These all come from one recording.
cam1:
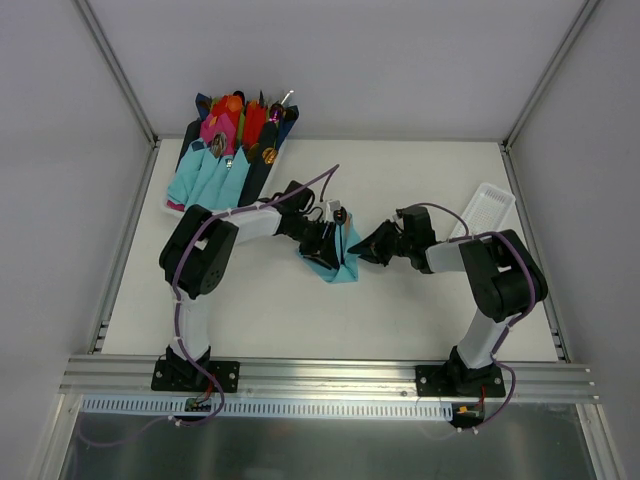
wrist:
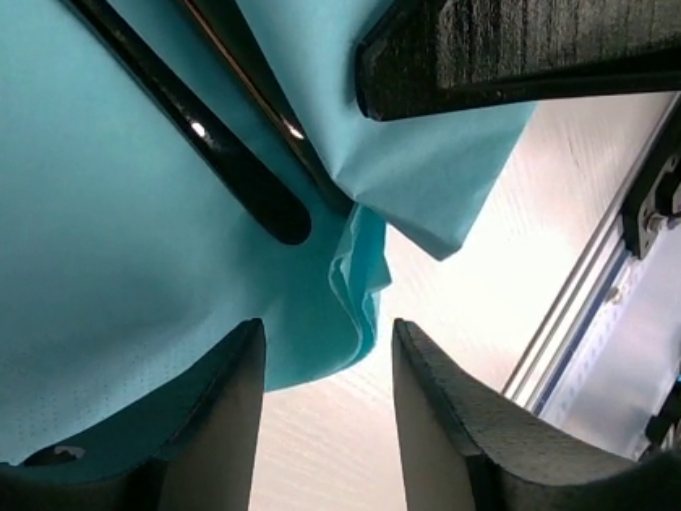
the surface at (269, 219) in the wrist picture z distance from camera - 160 millimetres.
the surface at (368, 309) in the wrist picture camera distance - 171 millimetres.
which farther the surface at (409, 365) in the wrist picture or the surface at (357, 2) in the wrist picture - The surface at (409, 365) in the wrist picture.
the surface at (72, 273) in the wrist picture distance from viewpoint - 128 millimetres.
